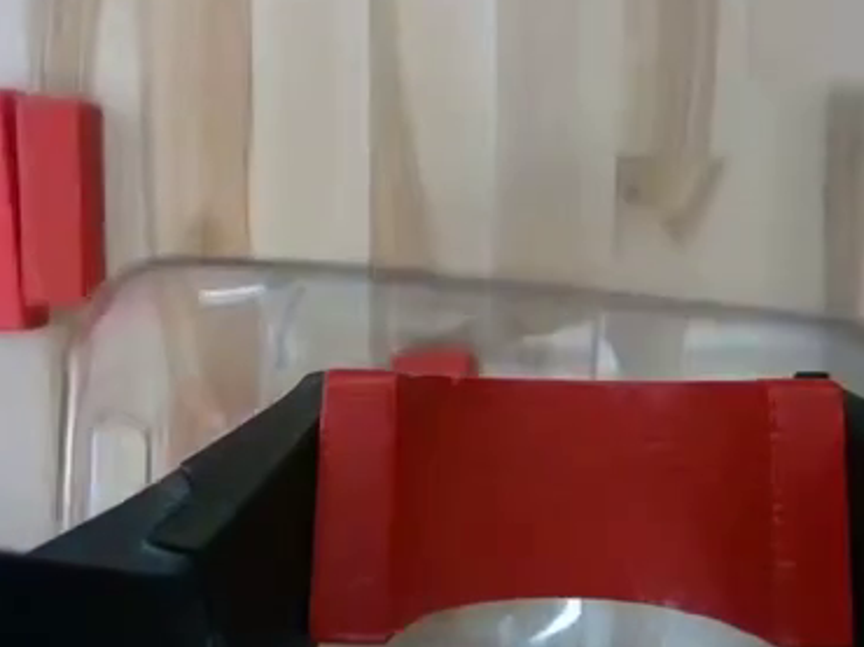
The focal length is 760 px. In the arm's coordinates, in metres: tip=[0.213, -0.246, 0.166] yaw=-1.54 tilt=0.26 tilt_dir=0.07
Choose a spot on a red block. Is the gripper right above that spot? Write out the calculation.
Red block: at (582, 503)
Going straight down, the gripper lands at: (573, 407)
Gap right in the picture ≈ 0.000 m
Gap up in the picture ≈ -0.005 m
Picture right, in the arm's axes = (cos(yaw), sin(yaw)) = (cos(-1.54), sin(-1.54)) = (0.031, -1.000)
Picture up, in the arm's axes = (-sin(yaw), cos(yaw)) = (1.000, 0.031)
Move = gap right × picture right + gap up × picture up = 0.000 × (0.031, -1.000) + (-0.005) × (1.000, 0.031) = (-0.005, 0.000) m
New position = tip + move = (0.213, -0.246) + (-0.005, 0.000) = (0.208, -0.246) m
Distance to move = √((-0.005)² + 0.000²) = 0.005 m
Lined up (within 0.02 m)? 0.005 < 0.02, so yes
